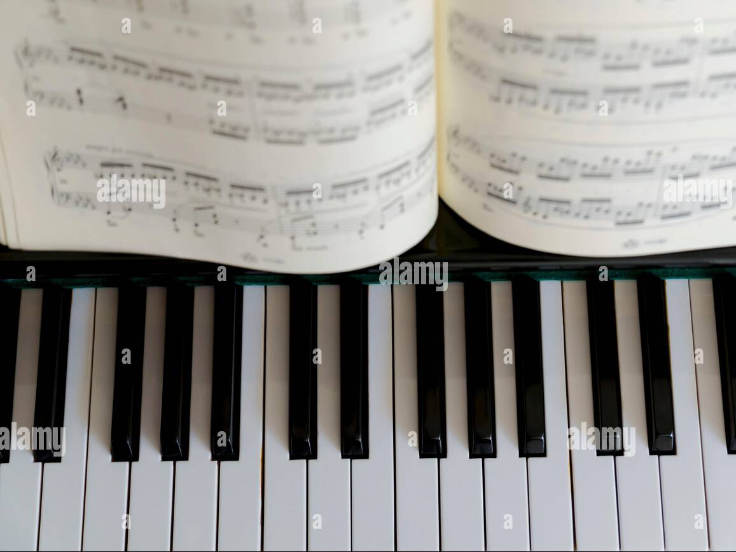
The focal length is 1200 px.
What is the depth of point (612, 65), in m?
0.525
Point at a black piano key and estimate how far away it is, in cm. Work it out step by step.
Pixel: (656, 365)
Edges: (649, 275), (662, 455)
Apparent size = sqrt((662 - 649)^2 + (455 - 275)^2) = 180 px
True size ≈ 9.5 cm
Distance from the camera = focal length * true size / apparent size = 1200 * 9.5 / 180 = 63.3 cm
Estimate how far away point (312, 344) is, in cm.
62.9
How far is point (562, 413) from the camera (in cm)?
62.9
